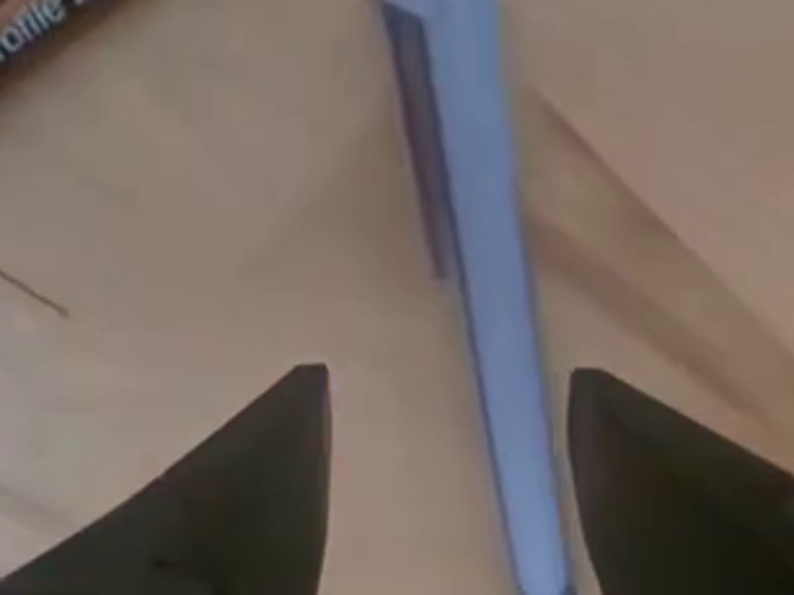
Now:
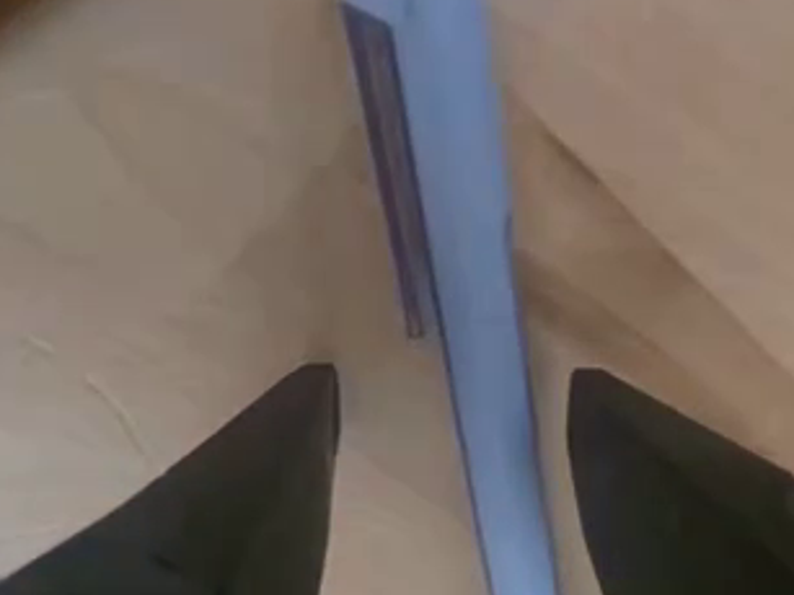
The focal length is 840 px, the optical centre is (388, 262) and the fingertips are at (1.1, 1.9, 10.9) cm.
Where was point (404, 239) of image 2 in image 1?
[431, 197]
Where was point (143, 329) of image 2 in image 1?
[216, 277]
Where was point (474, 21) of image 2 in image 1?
[490, 17]
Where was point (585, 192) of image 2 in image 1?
[581, 159]
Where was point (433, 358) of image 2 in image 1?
[454, 304]
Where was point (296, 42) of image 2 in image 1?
[346, 33]
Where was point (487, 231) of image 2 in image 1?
[498, 197]
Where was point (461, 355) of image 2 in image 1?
[478, 306]
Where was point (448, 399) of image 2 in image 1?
[467, 334]
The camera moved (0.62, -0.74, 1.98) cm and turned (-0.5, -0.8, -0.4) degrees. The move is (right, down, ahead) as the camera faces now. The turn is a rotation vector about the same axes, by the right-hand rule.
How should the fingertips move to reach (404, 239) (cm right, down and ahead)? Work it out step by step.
Match in image 1: (431, 197)
Lens distortion: small
Without the rotation = (431, 197) rotated by (0.5, 0.8, 0.4) degrees = (443, 190)
Parallax in y = 190 - 239 = -49 px
Pixels from centre = 190 - 262 = -72 px
Depth = (focal length * move down - pixels from centre * move ahead) / parallax = (840 * (-0.74) - (-72) * 1.98) / (-49) = (-621.6 - (-142.56)) / (-49) = -479.04 / (-49) = 9.8 cm
Right of the camera = (x - centre x) * depth / focal length = (404 - 388) * 9.8 / 840 = 0.2 cm
Down from the camera = (y - centre y) * depth / focal length = (239 - 262) * 9.8 / 840 = -0.3 cm
Offset = (right, down, depth) - fingertips = (0.2, -0.3, 9.8) - (1.1, 1.9, 10.9) = (-0.9, -2.2, -1.1) cm
If I closed now, would that point be between the fingertips? no
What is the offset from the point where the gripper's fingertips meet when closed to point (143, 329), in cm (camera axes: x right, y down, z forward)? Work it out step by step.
Match in image 1: (216, 277)
Lens distortion: small
Without the rotation = (216, 277) rotated by (0.5, 0.8, 0.4) degrees = (228, 268)
Parallax in x = 228 - 143 = 85 px
Pixels from centre = 228 - 388 = -160 px
Depth = (focal length * move right - pixels from centre * move ahead) / parallax = (840 * 0.62 - (-160) * 1.98) / 85 = (520.8 - (-316.8)) / 85 = 837.6 / 85 = 9.9 cm
Right of the camera = (x - centre x) * depth / focal length = (143 - 388) * 9.9 / 840 = -2.9 cm
Down from the camera = (y - centre y) * depth / focal length = (329 - 262) * 9.9 / 840 = 0.8 cm
Offset = (right, down, depth) - fingertips = (-2.9, 0.8, 9.9) - (1.1, 1.9, 10.9) = (-4.0, -1.1, -1.0) cm
If I closed now, would that point be between the fingertips? maybe
